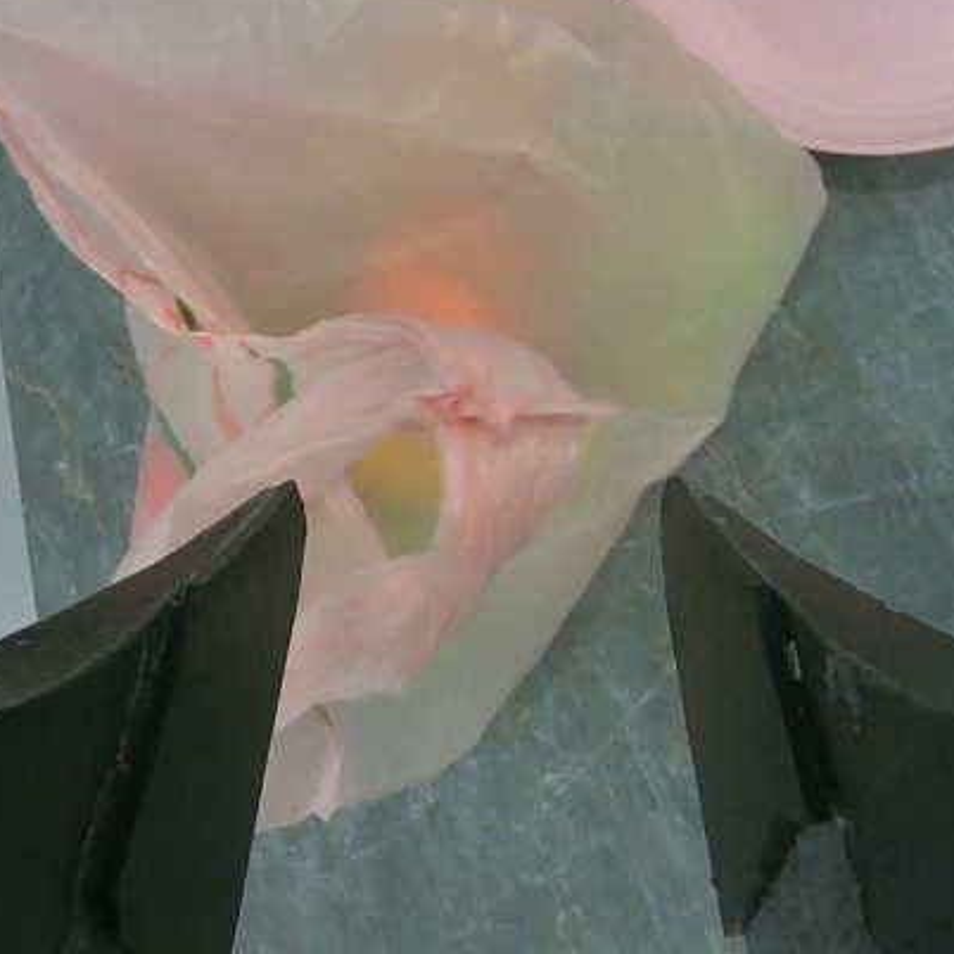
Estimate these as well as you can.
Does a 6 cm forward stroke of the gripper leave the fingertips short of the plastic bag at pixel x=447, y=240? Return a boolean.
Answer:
true
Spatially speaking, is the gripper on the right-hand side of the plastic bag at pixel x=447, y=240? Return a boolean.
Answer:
true
